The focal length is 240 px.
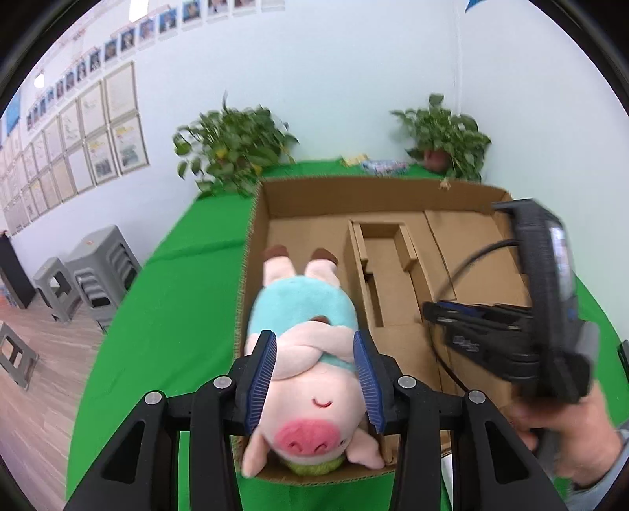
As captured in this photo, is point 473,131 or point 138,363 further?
point 473,131

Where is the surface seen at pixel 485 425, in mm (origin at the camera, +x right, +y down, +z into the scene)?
(52, 46, 47)

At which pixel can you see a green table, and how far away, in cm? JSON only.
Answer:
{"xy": [164, 314], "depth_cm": 30.1}

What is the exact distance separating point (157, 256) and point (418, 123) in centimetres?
118.1

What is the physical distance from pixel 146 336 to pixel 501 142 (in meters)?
1.28

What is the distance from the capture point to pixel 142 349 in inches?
9.94

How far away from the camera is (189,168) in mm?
1057

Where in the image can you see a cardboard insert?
(385, 267)

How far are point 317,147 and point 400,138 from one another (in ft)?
1.35

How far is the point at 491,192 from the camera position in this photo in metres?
0.31

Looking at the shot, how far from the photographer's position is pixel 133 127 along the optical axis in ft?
2.80

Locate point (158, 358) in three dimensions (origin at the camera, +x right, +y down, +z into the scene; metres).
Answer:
(-0.194, 0.109, 0.245)

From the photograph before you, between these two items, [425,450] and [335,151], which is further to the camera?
[335,151]

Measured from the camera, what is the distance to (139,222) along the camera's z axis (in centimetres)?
122.8

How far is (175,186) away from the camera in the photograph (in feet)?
3.67

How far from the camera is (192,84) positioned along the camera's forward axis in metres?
0.78

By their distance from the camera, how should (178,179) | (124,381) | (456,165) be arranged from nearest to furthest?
(124,381) → (456,165) → (178,179)

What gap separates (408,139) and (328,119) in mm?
404

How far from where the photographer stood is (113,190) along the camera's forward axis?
1065mm

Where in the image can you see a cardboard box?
(377, 193)

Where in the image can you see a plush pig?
[306, 377]
